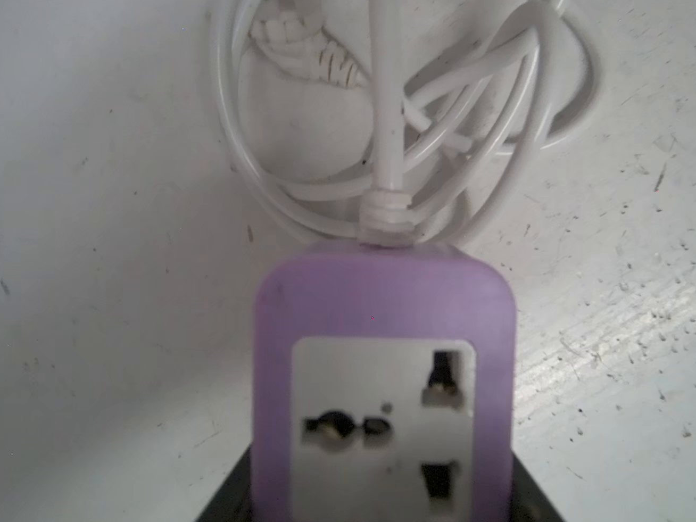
Kindly provide the distance between pixel (331,201) and pixel (332,153). Use cm. 2.2 centimeters.
Say how far pixel (83,261) is from pixel (143,267). Use cm. 3.9 centimeters.
Tell me the distance between the camera and pixel (331,201). Use cm. 17.6 centimeters.
